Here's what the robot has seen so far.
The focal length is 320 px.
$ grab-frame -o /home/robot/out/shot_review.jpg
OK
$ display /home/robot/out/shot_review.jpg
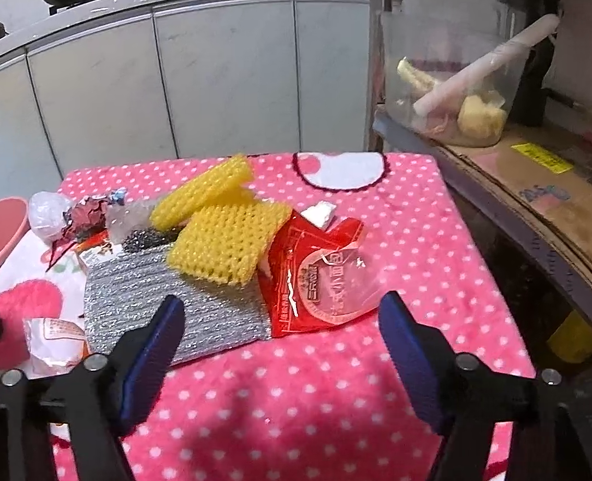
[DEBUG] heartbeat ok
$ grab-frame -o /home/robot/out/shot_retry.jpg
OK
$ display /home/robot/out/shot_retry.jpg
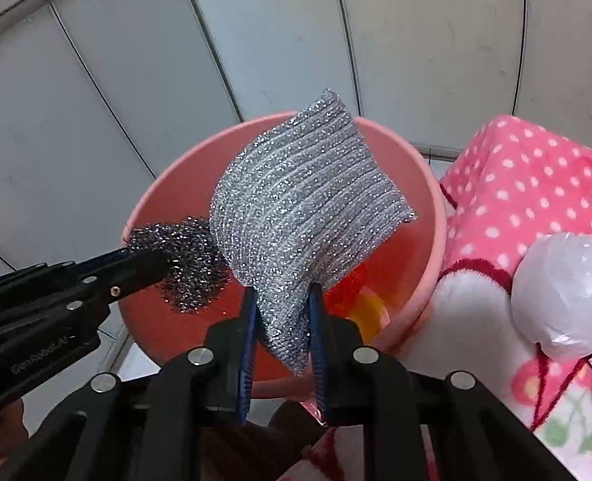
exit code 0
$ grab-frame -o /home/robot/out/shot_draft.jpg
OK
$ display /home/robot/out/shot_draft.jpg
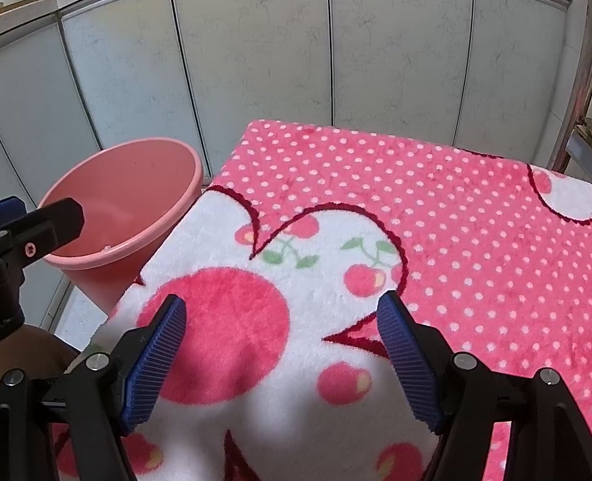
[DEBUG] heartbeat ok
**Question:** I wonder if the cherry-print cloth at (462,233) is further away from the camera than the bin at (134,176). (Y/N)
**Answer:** N

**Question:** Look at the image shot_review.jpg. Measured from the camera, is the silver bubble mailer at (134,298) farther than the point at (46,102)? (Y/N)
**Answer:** N

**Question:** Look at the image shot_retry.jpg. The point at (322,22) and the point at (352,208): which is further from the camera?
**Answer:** the point at (322,22)

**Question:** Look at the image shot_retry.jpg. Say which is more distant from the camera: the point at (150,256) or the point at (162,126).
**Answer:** the point at (162,126)

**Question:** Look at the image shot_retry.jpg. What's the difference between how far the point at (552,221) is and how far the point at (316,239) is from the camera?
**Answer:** 0.035 metres

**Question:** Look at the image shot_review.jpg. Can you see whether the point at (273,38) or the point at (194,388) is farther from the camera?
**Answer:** the point at (273,38)

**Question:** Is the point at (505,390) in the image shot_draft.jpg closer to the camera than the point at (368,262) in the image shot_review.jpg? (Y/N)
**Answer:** Y

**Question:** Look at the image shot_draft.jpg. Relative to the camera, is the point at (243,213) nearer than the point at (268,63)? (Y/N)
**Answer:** Y

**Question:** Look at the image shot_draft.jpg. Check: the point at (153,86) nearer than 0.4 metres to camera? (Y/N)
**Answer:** N

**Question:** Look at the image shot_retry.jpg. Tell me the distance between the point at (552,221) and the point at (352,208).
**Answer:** 0.139 metres

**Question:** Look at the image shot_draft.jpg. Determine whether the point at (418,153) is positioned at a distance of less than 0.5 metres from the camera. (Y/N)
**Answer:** Y

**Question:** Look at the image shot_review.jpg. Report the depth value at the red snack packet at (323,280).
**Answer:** 0.238 metres

